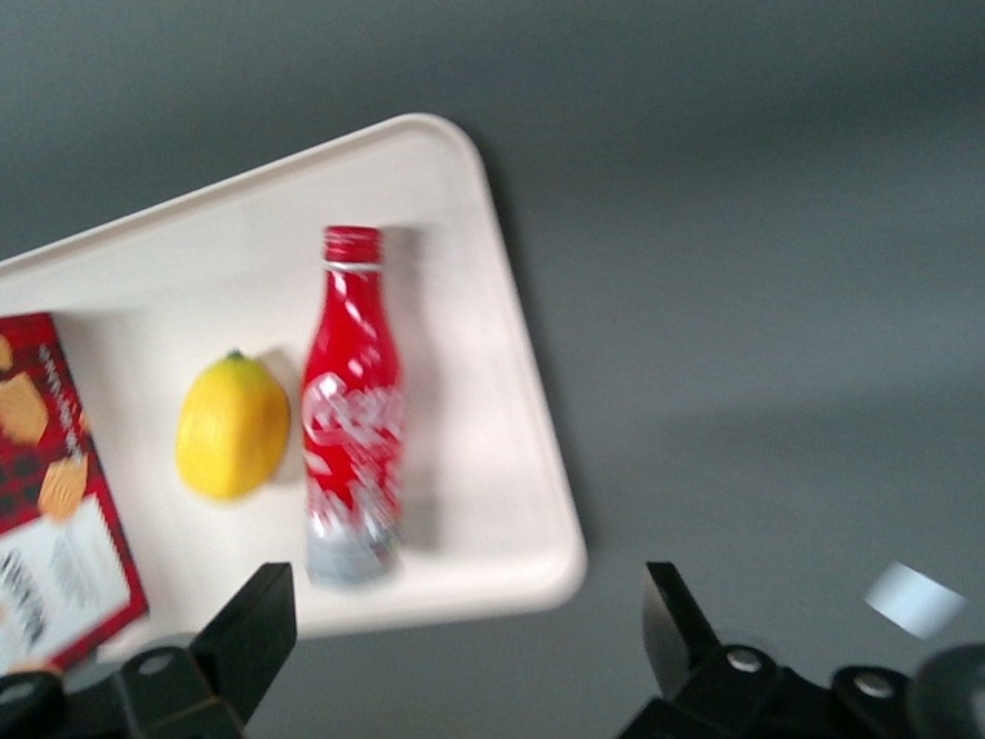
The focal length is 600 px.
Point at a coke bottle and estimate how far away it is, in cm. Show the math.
Location: (354, 391)
Edges: (351, 227), (351, 582)
Span in the image = 582 - 227 = 355 px
Real span: about 18.5 cm
Distance from the camera = focal length * real span / span in the image = 600 * 18.5 / 355 = 31.3 cm
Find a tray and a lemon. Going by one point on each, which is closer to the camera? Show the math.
Tray: pixel (210, 273), depth: about 34.8 cm
Lemon: pixel (234, 424), depth: about 31.3 cm
Compare the depths: 31.3 < 34.8
Closer to the camera: lemon
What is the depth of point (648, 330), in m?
0.31
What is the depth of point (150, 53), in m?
0.33
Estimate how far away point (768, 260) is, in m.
0.29
